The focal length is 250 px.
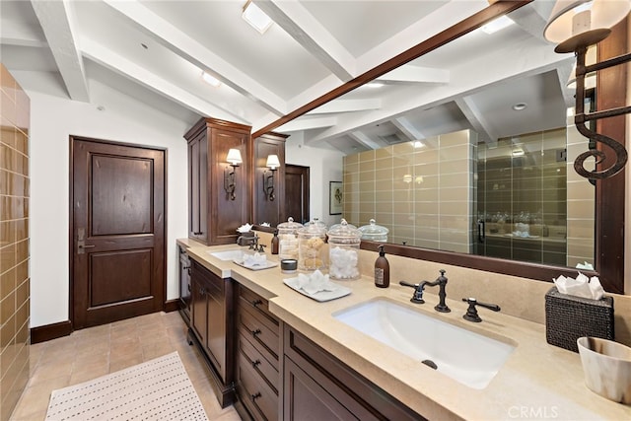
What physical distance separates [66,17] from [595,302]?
295cm

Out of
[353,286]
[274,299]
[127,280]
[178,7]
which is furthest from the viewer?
[127,280]

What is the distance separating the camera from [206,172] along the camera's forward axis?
2816 mm

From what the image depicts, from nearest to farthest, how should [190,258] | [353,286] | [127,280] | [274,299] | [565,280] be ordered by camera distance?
1. [565,280]
2. [274,299]
3. [353,286]
4. [190,258]
5. [127,280]

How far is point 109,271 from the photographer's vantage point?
2898 millimetres

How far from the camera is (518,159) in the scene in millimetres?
1147

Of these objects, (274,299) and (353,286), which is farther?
(353,286)

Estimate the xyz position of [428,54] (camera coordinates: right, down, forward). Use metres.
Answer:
(0.62, -0.85, 1.37)

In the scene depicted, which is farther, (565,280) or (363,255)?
(363,255)

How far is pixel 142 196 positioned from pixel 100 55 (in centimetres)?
150

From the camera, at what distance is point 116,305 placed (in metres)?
2.91

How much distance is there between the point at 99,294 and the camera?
2.83m

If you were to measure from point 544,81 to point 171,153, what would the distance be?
3.55 m

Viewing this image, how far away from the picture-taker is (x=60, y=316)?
2.58m

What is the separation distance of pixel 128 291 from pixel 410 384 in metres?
3.48

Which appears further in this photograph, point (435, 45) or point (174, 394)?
point (174, 394)

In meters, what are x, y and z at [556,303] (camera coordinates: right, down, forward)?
(0.72, 0.28, 0.75)

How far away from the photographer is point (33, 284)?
2.48m

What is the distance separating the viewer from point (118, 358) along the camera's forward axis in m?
2.24

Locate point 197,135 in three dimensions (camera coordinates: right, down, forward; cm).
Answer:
(-143, -91, 304)

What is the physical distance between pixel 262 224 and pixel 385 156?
162cm

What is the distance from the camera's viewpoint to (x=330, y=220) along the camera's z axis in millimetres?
2166

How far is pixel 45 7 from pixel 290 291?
2237 mm
